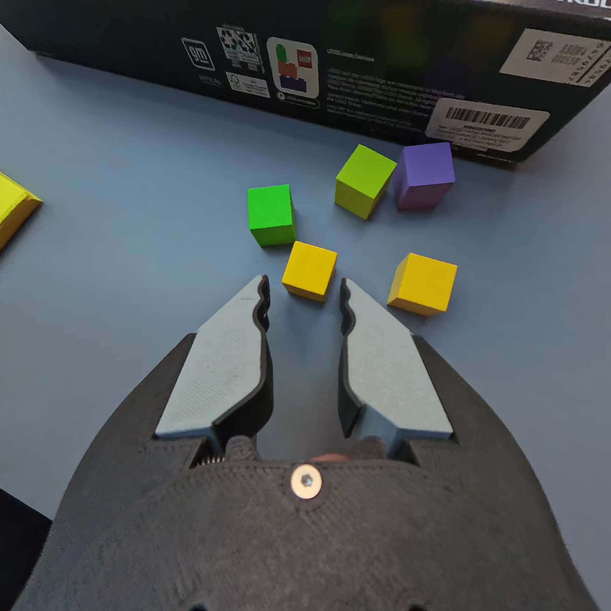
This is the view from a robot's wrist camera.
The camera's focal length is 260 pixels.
Prompt: Find the distance between the yellow cube at x=309, y=271 and the camera.
Response: 14.0 centimeters

Prompt: Find the distance between the long black cardboard box at x=330, y=66 and the camera.
Response: 14.0 centimeters

Prompt: Find the distance between the green cube at x=271, y=214 and the camera.
Response: 14.6 centimeters

Prompt: Find the distance between point x=3, y=353 and the camera.
Response: 17.2 centimeters

Prompt: Find the distance between the lime cube at x=363, y=180 and the camera.
Response: 14.5 centimeters

